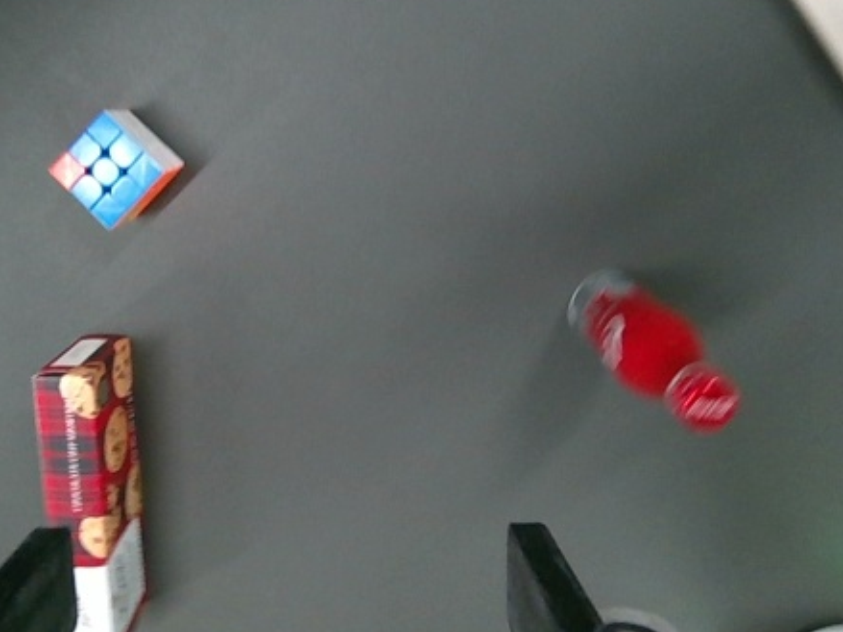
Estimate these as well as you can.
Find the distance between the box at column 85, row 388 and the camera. 50.6 cm
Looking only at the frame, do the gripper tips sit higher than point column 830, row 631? yes
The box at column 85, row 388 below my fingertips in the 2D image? no
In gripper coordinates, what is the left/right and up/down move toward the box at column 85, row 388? left 15.9 cm and down 7.2 cm
